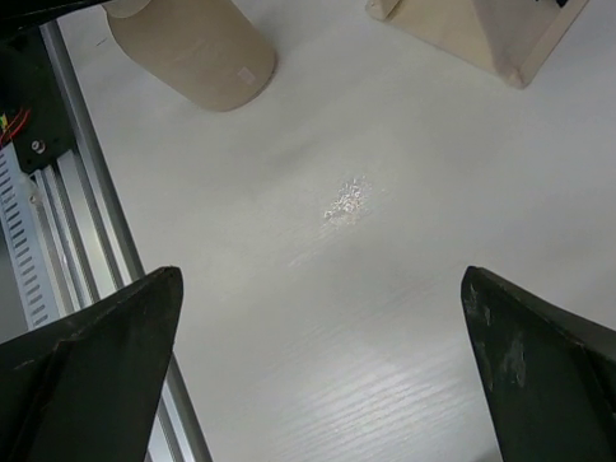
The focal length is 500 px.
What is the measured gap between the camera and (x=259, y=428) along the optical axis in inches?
15.46

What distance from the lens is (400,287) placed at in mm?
369

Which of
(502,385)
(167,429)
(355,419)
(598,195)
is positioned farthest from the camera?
(167,429)

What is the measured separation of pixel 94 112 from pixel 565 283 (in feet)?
1.507

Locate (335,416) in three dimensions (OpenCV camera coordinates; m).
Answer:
(0.020, 0.137, 0.372)

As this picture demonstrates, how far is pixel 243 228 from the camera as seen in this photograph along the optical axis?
426mm

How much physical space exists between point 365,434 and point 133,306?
0.289 metres

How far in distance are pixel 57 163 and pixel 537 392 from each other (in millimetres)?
532

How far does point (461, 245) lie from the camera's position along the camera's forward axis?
0.357 m

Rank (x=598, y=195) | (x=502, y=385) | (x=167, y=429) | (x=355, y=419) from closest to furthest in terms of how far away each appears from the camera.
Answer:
(x=502, y=385), (x=598, y=195), (x=355, y=419), (x=167, y=429)

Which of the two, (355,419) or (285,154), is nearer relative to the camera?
(355,419)

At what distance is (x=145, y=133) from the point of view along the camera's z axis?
1.583 feet

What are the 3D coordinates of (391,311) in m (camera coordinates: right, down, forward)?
(0.062, 0.059, 0.369)

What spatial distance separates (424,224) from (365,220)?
45 millimetres

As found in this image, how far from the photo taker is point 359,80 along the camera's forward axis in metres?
0.408

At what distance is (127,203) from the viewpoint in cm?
47.6

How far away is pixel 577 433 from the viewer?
82mm

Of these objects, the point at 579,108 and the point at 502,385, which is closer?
the point at 502,385

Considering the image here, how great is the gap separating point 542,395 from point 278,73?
15.38 inches

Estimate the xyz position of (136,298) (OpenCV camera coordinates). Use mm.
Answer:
(-40, 16, 120)

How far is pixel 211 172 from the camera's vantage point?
0.447 metres

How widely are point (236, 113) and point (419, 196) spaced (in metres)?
0.184

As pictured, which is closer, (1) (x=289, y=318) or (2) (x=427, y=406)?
(2) (x=427, y=406)
